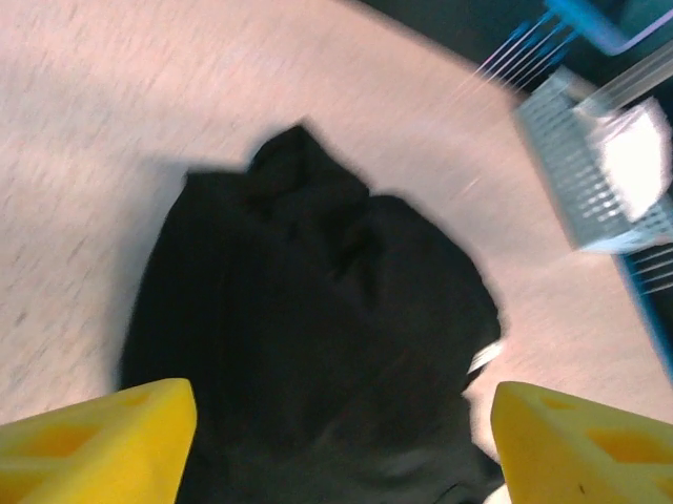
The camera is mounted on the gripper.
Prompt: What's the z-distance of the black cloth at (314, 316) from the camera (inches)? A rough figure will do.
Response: About 8 inches

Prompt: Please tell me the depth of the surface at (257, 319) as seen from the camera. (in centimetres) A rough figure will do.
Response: About 20 centimetres

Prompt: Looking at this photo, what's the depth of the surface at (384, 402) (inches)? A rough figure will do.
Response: About 7 inches

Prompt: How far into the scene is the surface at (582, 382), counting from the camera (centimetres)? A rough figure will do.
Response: About 48 centimetres

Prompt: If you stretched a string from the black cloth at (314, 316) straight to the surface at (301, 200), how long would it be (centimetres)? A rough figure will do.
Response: About 11 centimetres

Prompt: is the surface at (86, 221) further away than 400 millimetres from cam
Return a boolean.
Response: False

